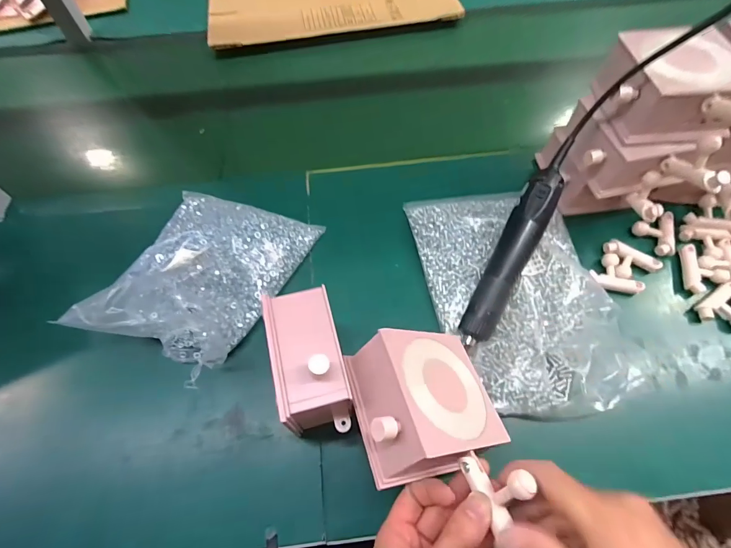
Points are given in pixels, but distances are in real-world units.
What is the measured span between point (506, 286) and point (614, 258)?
0.166m

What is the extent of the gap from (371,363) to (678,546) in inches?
8.42

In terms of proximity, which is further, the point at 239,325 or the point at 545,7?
the point at 545,7

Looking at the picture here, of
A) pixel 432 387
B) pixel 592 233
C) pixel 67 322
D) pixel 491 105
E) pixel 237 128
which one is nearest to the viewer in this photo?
pixel 432 387

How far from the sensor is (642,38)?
14.04 inches

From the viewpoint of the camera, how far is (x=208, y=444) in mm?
360

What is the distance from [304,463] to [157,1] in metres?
0.922

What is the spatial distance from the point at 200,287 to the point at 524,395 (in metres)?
0.361

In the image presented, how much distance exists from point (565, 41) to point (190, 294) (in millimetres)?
852

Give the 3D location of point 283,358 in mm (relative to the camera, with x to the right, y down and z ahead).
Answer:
(-66, 68, 293)

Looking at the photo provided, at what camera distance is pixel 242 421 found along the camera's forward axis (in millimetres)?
368

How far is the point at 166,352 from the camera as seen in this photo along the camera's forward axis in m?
0.387

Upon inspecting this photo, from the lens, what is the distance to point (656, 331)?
1.327 ft

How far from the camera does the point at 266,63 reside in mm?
752

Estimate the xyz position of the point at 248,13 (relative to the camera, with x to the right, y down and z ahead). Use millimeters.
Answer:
(-233, -519, 727)

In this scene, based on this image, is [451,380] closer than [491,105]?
Yes

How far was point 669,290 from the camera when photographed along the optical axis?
428 millimetres

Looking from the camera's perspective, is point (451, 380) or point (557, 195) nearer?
point (451, 380)

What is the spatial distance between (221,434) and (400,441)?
0.198 metres

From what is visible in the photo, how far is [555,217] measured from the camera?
0.451m

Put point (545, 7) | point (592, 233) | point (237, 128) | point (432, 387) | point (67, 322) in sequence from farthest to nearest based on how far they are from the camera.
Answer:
1. point (545, 7)
2. point (237, 128)
3. point (592, 233)
4. point (67, 322)
5. point (432, 387)

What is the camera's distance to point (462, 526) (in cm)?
24.0

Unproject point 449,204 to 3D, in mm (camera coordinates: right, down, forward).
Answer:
(108, -89, 468)
